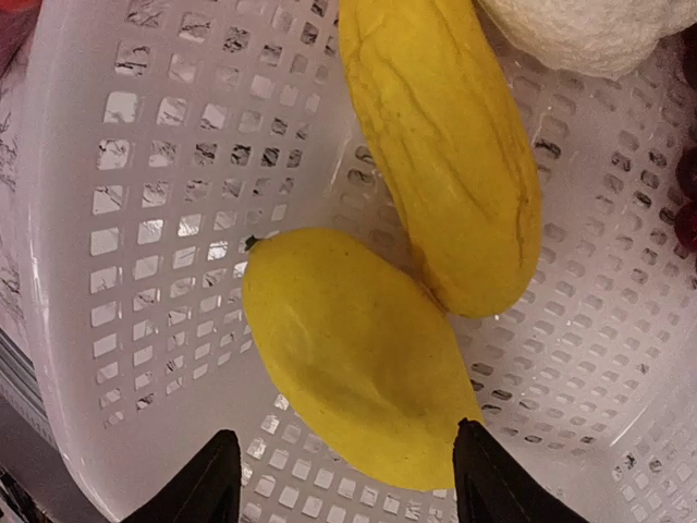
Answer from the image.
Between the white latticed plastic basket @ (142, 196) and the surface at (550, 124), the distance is 13.8 centimeters.
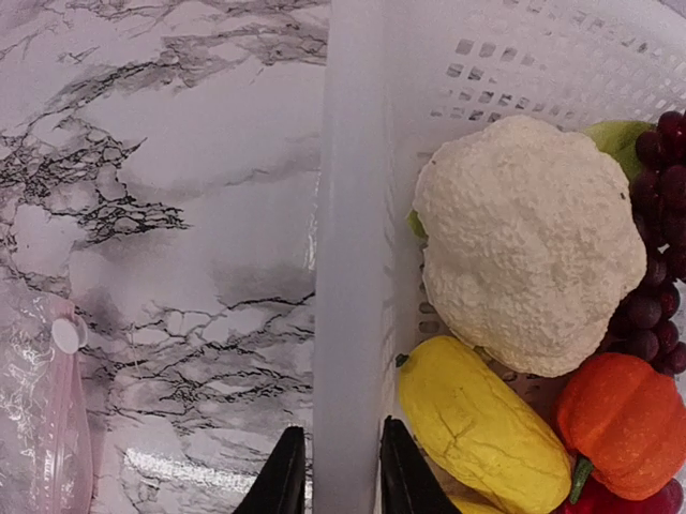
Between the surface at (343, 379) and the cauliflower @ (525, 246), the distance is 7.8 centimeters.
